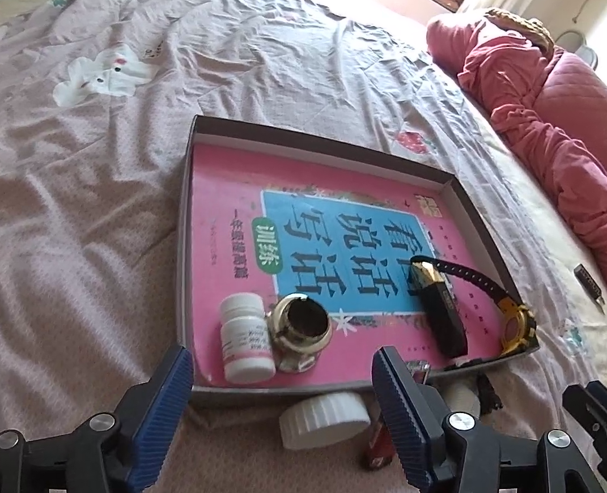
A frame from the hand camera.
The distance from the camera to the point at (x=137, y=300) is 19.3 centimeters.
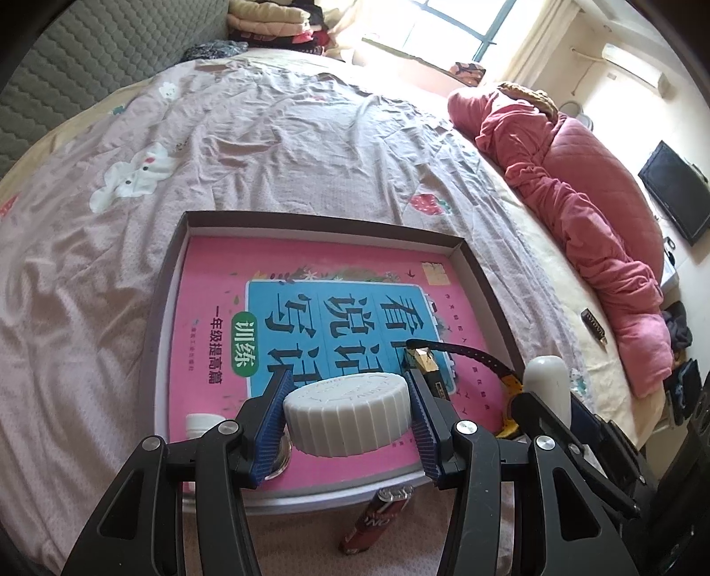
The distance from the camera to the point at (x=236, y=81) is 46.2 centimeters.
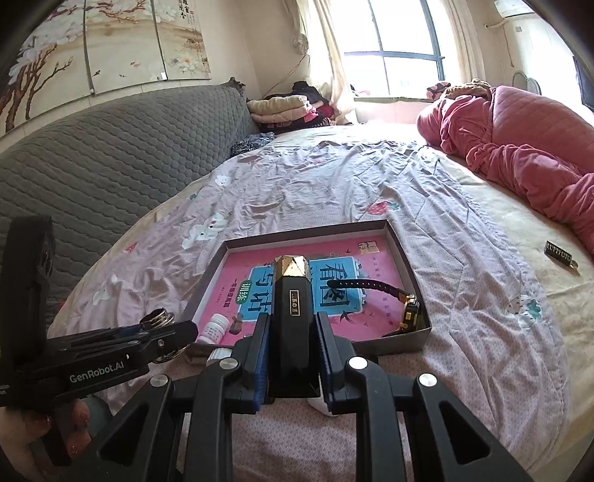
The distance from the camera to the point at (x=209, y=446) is 3.7 centimeters.
